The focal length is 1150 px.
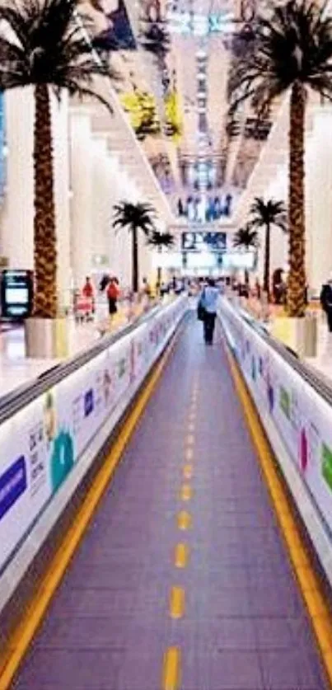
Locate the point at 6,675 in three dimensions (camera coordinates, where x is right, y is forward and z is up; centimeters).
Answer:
(-78, 564, -162)

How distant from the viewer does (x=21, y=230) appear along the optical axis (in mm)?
34531

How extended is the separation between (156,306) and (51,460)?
31.4m

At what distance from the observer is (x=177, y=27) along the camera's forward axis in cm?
3612

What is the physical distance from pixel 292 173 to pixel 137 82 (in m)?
24.0

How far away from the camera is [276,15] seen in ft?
86.9

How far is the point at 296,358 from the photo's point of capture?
12992mm

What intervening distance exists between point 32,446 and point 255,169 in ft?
229

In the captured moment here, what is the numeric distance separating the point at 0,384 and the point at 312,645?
1153 centimetres

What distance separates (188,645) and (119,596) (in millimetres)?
1079

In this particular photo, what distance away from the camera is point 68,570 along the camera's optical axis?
25.4 feet

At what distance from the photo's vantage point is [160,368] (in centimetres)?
2511

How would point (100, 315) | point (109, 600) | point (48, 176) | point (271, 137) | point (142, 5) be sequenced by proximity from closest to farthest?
1. point (109, 600)
2. point (48, 176)
3. point (142, 5)
4. point (100, 315)
5. point (271, 137)

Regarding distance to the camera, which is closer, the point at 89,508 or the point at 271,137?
the point at 89,508

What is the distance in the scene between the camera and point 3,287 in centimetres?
3278

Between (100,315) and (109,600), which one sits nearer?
(109,600)

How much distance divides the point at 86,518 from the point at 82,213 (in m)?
43.7

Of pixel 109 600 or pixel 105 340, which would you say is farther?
pixel 105 340

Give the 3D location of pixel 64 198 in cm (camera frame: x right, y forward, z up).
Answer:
(-351, 4000, 508)

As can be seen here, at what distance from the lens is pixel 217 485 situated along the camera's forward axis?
10961 mm

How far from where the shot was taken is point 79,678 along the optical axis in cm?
561

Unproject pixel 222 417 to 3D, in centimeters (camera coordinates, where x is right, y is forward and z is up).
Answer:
(80, 1630, -102)

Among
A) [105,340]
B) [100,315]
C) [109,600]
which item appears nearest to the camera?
[109,600]
